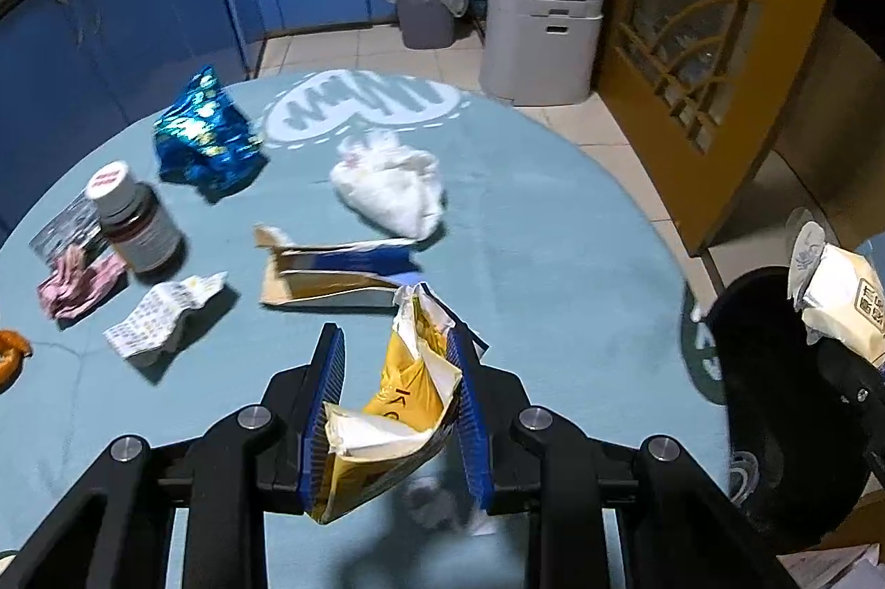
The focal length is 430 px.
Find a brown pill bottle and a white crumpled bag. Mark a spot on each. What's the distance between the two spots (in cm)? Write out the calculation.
Brown pill bottle: at (135, 227), depth ≈ 21.3 cm
White crumpled bag: at (389, 184), depth ≈ 24.2 cm
Difference across the image ≈ 14.8 cm
Depth difference = 24.2 - 21.3 = 2.9 cm
Distance = √(difference across the image² + depth difference²) = √(14.8² + 2.9²) = 15.1 cm
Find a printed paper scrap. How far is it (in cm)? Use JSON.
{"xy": [163, 323], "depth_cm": 20.4}
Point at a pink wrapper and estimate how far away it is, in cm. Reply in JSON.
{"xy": [81, 284], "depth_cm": 22.3}
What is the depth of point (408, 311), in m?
0.123
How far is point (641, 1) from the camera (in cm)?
91.8
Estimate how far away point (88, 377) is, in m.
0.202
